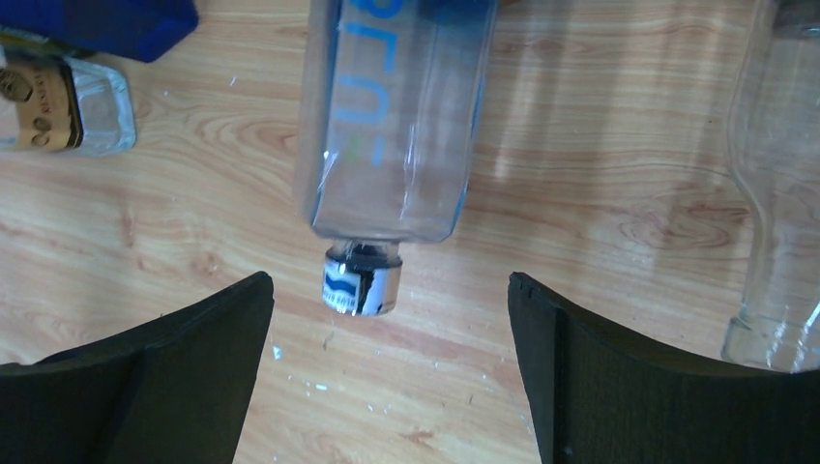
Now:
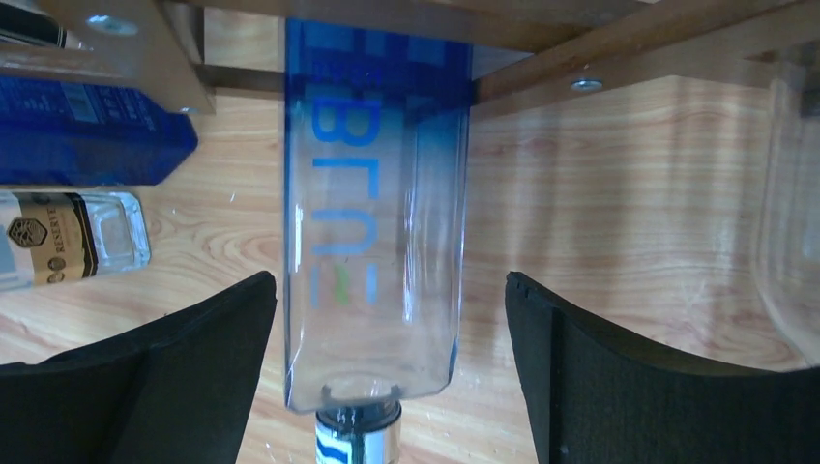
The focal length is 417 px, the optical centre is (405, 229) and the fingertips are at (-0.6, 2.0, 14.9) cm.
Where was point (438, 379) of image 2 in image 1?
[438, 233]
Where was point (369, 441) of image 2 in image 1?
[377, 276]
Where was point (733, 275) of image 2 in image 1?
[694, 172]
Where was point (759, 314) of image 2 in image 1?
[710, 206]
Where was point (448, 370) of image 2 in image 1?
[449, 225]
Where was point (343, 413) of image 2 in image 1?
[352, 250]
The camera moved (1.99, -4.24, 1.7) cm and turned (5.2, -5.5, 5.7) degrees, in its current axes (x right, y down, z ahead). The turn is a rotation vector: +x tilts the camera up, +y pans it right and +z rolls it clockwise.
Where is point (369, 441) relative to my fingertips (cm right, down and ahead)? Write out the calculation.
Match in image 1: (377, 276)
Lens distortion: small
Without the rotation = (377, 276) rotated by (-5.2, 5.5, -5.7) degrees = (424, 315)
Shift in y = 315 - 441 = -126 px
Pixels from centre = 315 - 229 = 86 px
Depth = (focal length · move down - pixels from centre · move ahead) / shift = (417 · (-4.24) - 86 · 1.7) / (-126) = (-1768.08 - 146.2) / (-126) = -1914.28 / (-126) = 15.2 cm
Right of the camera = (x - centre x) · depth / focal length = (369 - 405) · 15.2 / 417 = -1.3 cm
Down from the camera = (y - centre y) · depth / focal length = (441 - 229) · 15.2 / 417 = 7.7 cm
Offset = (right, down, depth) - fingertips = (-1.3, 7.7, 15.2) - (-0.6, 2.0, 14.9) = (-0.7, 5.7, 0.3) cm
Is that point where the fingertips would close? no
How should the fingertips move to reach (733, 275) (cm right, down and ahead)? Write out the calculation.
Match in image 1: (694, 172)
Lens distortion: small
Without the rotation = (694, 172) rotated by (-5.2, 5.5, -5.7) degrees = (748, 175)
Shift in y = 175 - 275 = -100 px
Pixels from centre = 175 - 229 = -54 px
Depth = (focal length · move down - pixels from centre · move ahead) / shift = (417 · (-4.24) - (-54) · 1.7) / (-100) = (-1768.08 - (-91.8)) / (-100) = -1676.28 / (-100) = 16.8 cm
Right of the camera ≈ 13.4 cm
Down from the camera ≈ 1.9 cm
Offset = (right, down, depth) - fingertips = (13.4, 1.9, 16.8) - (-0.6, 2.0, 14.9) = (14.0, -0.1, 1.9) cm
Is that point where the fingertips would close? no
